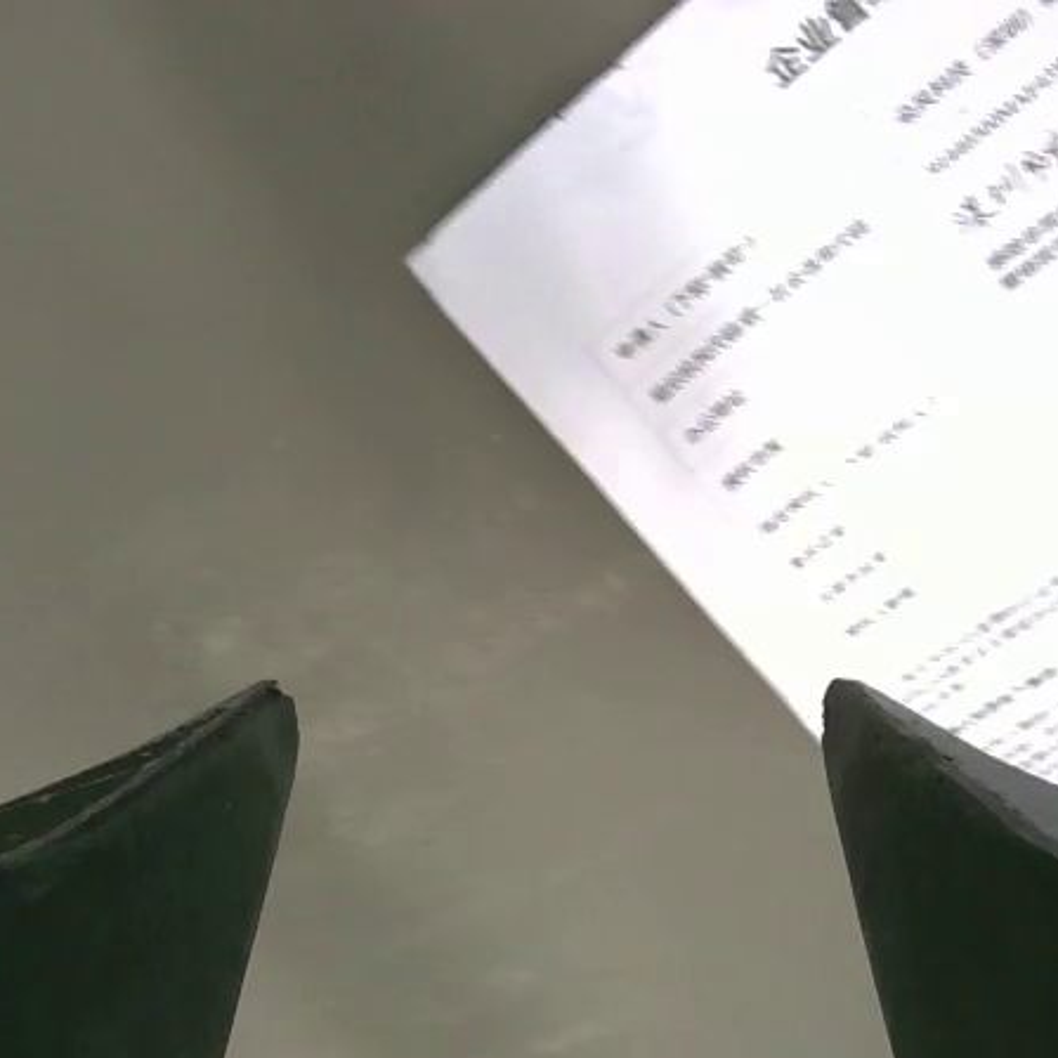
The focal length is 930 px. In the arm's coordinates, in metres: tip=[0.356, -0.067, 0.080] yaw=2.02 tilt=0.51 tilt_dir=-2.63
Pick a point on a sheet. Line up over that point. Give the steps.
Sheet: at (924, 308)
Where the gripper would land: (572, 561)
Offset right in the image ≈ 0.071 m
Offset up in the image ≈ 0.057 m
Image right, in the arm's axes = (cos(yaw), sin(yaw)) = (cos(2.02), sin(2.02)) = (-0.434, 0.901)
Image up, in the arm's axes = (-sin(yaw), cos(yaw)) = (-0.901, -0.434)
Move = offset right × image right + offset up × image up = 0.071 × (-0.434, 0.901) + 0.057 × (-0.901, -0.434) = (-0.082, 0.039) m
New position = tip + move = (0.356, -0.067) + (-0.082, 0.039) = (0.274, -0.028) m
Length of the move = √((-0.082)² + 0.039²) = 0.091 m
Lined up before moving (within 0.02 m)? 0.091 ≥ 0.02, so no
